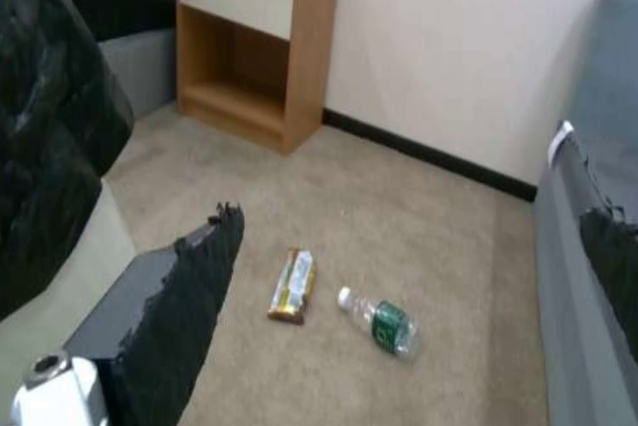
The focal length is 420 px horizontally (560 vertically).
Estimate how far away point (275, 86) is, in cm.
159.0
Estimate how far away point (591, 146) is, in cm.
98.4
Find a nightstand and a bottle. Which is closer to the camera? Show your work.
Nightstand: pixel (256, 6), depth ~ 120.5 cm
Bottle: pixel (382, 319), depth ~ 80.9 cm
Depths: 80.9 < 120.5
Closer: bottle
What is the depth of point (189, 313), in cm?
9.3
